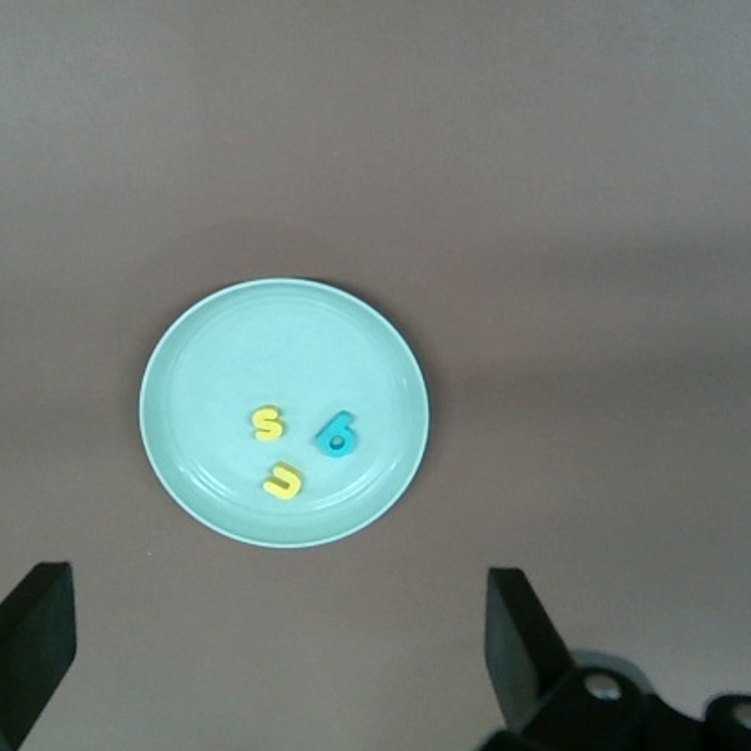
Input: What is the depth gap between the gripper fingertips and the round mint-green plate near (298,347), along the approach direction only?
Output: Depth-wise, along the approach, the round mint-green plate near (298,347) lies in front of the fingers by 0.326 meters.
